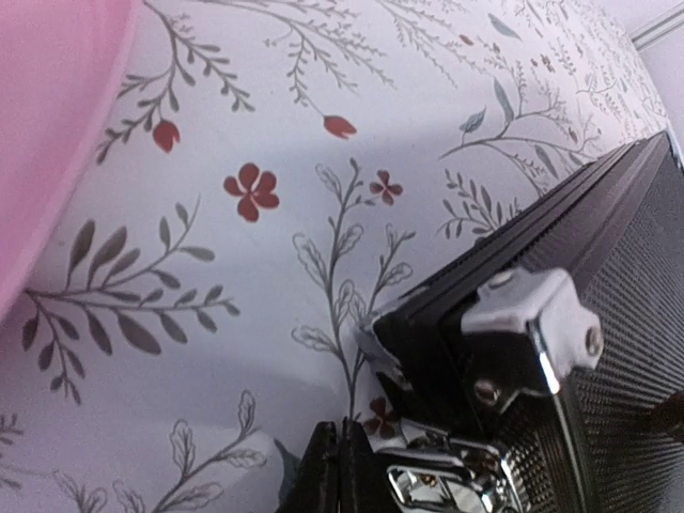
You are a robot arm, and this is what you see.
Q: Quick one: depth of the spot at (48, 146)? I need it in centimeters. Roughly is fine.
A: Somewhere near 7 centimeters.
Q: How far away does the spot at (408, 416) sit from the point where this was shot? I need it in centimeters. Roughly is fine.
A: Looks like 10 centimeters.
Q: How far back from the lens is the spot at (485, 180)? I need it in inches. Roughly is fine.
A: Maybe 6 inches.
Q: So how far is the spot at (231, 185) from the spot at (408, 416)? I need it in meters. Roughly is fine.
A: Around 0.08 meters, point to point.
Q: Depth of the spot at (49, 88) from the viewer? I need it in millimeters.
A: Roughly 76 millimeters from the viewpoint.
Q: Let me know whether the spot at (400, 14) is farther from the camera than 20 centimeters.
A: No.
